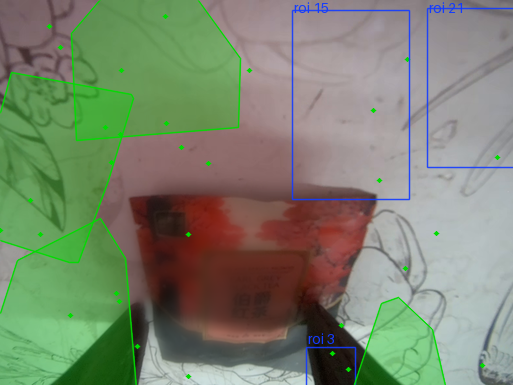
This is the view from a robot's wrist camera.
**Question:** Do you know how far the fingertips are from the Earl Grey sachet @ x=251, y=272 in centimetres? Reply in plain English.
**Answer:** Looks like 3.0 cm.

